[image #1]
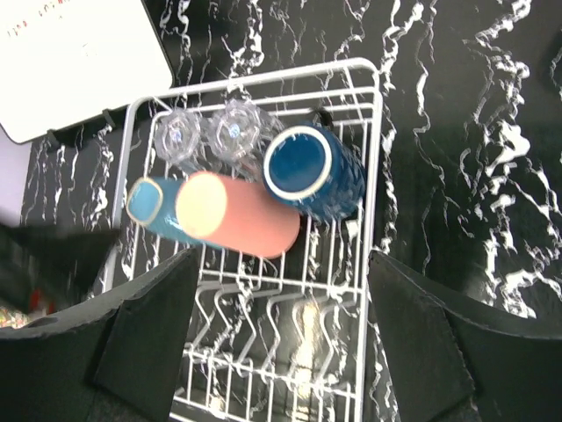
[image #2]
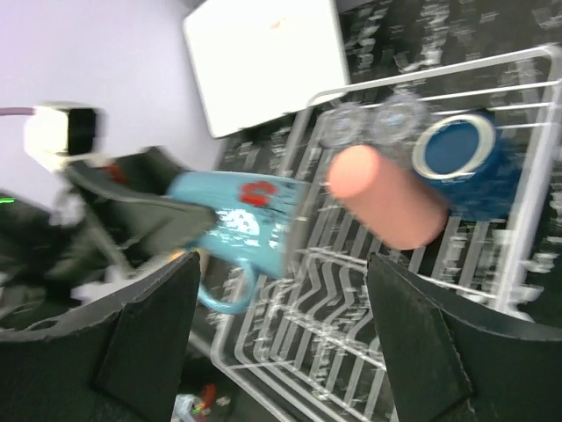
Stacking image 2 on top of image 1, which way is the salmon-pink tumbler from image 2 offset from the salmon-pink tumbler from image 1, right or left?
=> right
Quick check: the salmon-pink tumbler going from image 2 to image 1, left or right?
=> left
